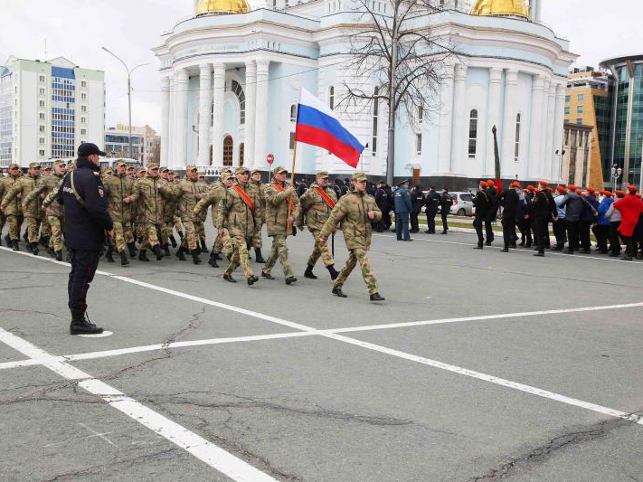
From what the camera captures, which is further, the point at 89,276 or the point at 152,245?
the point at 152,245

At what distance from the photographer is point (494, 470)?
4196 millimetres

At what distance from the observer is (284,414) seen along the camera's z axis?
507cm

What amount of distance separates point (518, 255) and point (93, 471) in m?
16.6

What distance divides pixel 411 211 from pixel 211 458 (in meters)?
22.3

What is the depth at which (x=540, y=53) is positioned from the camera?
54104mm

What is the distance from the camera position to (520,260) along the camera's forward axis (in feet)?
58.0

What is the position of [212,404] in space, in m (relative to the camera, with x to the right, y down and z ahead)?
(-0.79, 1.18, 5.25)

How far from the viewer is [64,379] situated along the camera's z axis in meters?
5.81

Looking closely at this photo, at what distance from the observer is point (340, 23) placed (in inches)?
2049

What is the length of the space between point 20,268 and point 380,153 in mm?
43466

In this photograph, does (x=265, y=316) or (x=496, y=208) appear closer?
(x=265, y=316)

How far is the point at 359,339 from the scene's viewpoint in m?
7.67

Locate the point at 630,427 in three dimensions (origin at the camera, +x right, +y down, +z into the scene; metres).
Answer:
(2.15, 1.29, 5.04)

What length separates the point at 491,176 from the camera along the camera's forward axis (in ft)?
172

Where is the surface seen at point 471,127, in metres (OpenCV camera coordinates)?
(10.97, -8.26, 53.01)

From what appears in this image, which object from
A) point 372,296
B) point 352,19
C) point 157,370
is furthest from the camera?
point 352,19

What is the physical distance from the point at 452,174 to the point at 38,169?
129ft

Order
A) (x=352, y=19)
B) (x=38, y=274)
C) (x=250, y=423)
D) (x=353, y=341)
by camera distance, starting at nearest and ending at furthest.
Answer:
(x=250, y=423) → (x=353, y=341) → (x=38, y=274) → (x=352, y=19)

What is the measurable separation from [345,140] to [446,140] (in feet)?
121

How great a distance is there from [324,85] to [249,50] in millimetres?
6039

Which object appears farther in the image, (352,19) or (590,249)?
(352,19)

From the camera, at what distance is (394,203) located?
2350 centimetres
